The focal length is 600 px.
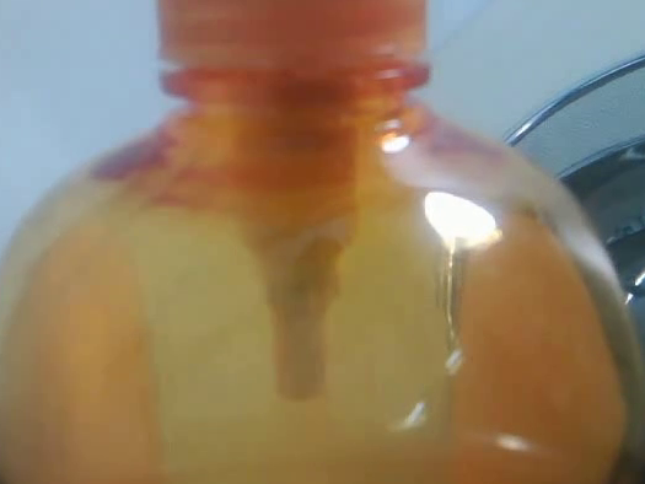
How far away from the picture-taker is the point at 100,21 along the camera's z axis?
38.6 cm

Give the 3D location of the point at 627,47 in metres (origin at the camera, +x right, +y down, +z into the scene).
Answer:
(0.211, -0.135, 0.425)

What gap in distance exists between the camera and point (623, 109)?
0.278 meters

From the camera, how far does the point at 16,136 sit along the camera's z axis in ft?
1.261

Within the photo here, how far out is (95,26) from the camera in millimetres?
386

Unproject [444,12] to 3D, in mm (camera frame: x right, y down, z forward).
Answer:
(108, -203, 535)

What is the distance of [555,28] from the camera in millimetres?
489

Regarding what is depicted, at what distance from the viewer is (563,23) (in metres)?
0.491

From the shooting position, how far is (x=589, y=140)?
277 mm

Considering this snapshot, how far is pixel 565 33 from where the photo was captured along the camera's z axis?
478 millimetres

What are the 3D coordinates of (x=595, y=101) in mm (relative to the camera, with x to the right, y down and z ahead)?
(126, -65, 284)

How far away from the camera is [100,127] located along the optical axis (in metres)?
0.406
